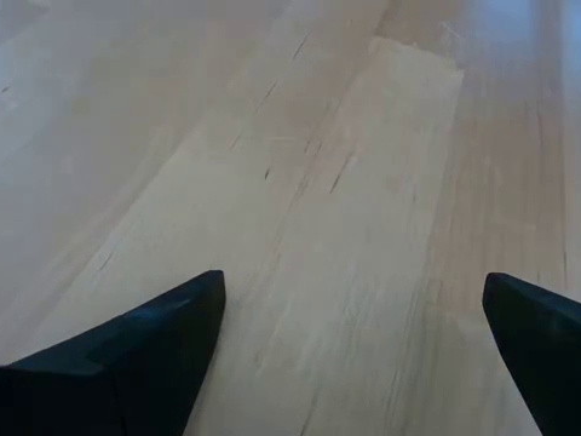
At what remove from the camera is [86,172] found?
0.132 m

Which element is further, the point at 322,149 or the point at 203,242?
the point at 322,149

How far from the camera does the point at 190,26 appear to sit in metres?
0.182

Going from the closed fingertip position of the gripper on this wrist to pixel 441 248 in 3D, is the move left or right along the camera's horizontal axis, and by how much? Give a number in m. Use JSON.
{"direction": "right", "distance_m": 0.035}

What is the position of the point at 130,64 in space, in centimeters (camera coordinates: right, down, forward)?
(-6.6, -6.3, 16.4)

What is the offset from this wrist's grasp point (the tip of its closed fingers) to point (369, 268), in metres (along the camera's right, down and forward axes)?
(0.010, -0.004, 0.012)

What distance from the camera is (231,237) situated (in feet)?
0.403

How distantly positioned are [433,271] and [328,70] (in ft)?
0.332

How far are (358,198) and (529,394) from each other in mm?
76

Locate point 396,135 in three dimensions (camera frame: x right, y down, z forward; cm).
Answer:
(4.2, -3.3, 15.5)

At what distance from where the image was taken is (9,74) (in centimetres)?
15.4

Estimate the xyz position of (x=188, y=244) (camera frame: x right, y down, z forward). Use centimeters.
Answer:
(-3.1, 0.8, 12.0)

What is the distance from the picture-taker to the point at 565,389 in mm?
72

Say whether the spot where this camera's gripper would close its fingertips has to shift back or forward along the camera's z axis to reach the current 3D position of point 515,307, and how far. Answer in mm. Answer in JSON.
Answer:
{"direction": "back", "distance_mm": 22}

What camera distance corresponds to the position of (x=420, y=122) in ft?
0.526

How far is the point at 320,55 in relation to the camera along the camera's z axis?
0.179 m

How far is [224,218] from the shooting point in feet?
0.414

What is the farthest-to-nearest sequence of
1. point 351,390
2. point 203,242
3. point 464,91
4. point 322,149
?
point 464,91, point 322,149, point 203,242, point 351,390

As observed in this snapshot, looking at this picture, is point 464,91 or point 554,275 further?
point 464,91

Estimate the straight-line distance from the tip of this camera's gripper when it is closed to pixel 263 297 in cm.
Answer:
2.3

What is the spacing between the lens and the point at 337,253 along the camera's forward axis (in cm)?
12.3

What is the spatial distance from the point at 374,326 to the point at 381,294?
1.0cm

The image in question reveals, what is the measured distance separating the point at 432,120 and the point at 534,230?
2.33 inches

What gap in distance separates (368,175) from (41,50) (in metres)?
0.142

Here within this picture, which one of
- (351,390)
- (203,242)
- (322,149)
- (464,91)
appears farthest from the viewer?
(464,91)

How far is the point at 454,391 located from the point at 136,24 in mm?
191

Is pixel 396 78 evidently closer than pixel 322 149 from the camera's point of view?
No
